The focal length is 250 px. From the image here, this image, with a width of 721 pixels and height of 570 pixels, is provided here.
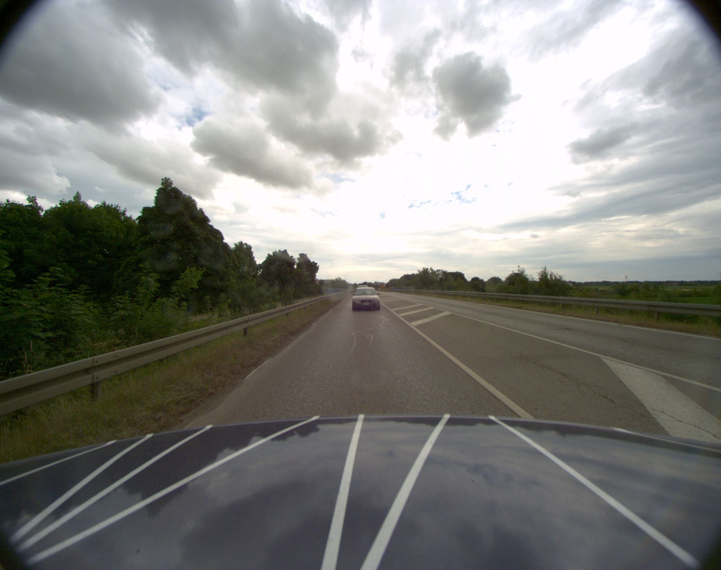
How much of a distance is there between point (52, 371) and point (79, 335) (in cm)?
69

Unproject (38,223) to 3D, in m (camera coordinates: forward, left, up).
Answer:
(15.75, 20.11, 3.97)

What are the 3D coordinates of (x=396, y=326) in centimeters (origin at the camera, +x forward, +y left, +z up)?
(1014, -138, -153)

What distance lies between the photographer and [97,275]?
1675 cm

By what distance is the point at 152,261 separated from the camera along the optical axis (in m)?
12.2

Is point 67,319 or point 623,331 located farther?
point 623,331

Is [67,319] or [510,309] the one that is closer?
[67,319]

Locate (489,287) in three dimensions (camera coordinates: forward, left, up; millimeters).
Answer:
(20874, -10530, 15)

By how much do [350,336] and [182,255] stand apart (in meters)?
10.1

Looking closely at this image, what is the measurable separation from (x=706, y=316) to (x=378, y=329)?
29.8 feet

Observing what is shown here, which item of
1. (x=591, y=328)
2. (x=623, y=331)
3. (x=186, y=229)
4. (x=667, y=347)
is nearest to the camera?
(x=667, y=347)

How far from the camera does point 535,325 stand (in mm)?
9061

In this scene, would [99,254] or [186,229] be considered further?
[99,254]

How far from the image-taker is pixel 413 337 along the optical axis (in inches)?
311

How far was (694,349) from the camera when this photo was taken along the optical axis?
570cm

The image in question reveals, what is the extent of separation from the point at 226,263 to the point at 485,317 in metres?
13.9

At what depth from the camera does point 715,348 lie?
223 inches

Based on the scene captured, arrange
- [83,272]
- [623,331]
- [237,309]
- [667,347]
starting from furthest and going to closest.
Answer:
[83,272] → [237,309] → [623,331] → [667,347]

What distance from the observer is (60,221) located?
15572 millimetres

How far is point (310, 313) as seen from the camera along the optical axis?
44.9ft

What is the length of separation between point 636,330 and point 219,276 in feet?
57.4

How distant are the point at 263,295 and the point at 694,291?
11808 centimetres

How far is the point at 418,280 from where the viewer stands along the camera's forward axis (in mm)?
49505
